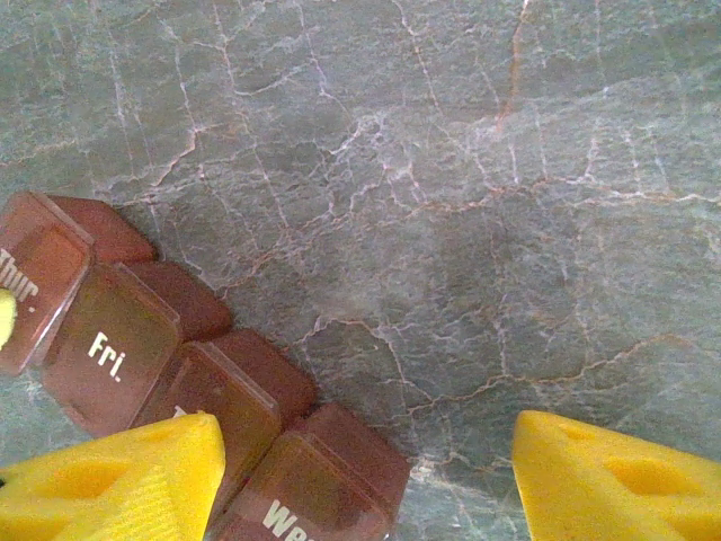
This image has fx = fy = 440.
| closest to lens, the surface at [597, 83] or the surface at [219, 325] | The surface at [597, 83]. |
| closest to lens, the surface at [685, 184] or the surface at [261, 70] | The surface at [685, 184]. |
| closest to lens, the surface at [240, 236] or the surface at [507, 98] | The surface at [507, 98]. |
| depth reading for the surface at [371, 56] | 10 centimetres. |
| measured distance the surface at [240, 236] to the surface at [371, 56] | 5 centimetres. |
